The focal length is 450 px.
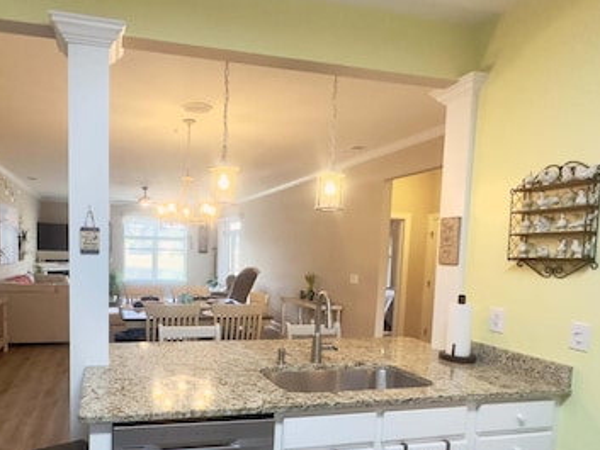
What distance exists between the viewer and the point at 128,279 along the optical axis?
1082 cm

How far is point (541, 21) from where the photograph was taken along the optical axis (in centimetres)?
248

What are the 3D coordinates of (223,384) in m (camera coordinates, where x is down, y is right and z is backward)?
(0.65, -0.31, -1.75)

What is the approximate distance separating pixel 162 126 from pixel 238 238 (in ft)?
20.5

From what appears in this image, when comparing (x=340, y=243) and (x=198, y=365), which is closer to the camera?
(x=198, y=365)

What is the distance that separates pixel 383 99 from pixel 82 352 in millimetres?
2875

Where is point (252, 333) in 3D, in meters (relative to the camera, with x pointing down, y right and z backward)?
(1.04, -0.47, -4.22)

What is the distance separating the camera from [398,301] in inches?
264

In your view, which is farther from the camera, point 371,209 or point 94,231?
point 371,209

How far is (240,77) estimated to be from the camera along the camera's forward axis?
3180mm

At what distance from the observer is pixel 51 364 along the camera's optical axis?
4766 millimetres

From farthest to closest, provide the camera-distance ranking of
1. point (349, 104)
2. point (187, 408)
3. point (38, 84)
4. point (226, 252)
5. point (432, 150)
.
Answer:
1. point (226, 252)
2. point (432, 150)
3. point (349, 104)
4. point (38, 84)
5. point (187, 408)

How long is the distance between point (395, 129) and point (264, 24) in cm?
263

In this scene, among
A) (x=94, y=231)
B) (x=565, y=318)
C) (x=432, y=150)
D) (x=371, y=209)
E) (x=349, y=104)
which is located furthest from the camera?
(x=371, y=209)

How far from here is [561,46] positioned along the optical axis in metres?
2.39

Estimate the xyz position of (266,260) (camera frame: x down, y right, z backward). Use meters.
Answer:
(0.69, -0.69, -8.51)

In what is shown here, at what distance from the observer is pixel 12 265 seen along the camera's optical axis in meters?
6.64

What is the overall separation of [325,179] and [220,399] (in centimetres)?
159

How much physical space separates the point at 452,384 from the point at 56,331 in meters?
5.49

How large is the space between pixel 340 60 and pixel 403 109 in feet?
5.68

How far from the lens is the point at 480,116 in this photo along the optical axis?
9.01 feet

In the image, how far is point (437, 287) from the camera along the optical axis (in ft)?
9.27

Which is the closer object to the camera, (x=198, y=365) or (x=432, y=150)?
(x=198, y=365)
